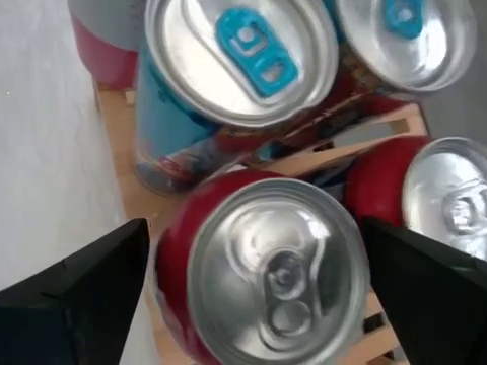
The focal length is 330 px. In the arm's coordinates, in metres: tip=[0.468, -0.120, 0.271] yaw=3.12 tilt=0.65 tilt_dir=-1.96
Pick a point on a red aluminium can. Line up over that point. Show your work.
Red aluminium can: at (269, 269)
Spot straight below the gripper: (254, 237)
Error right in the picture: about -0.004 m
Error up in the picture: about -0.010 m
Picture right, in the arm's axes = (cos(yaw), sin(yaw)) = (cos(3.12), sin(3.12)) = (-1.000, 0.022)
Picture up, in the arm's axes = (-sin(yaw), cos(yaw)) = (-0.022, -1.000)
Move = error right * picture right + error up * picture up = -0.004 * (-1.000, 0.022) + (-0.010) * (-0.022, -1.000) = (0.004, 0.010) m
Goal = tip + move = (0.468, -0.120) + (0.004, 0.010) = (0.472, -0.110) m
Length of the move = sqrt(0.004^2 + 0.010^2) = 0.011 m
Lined up to begin with (within 0.02 m)? 0.011 < 0.02, so yes
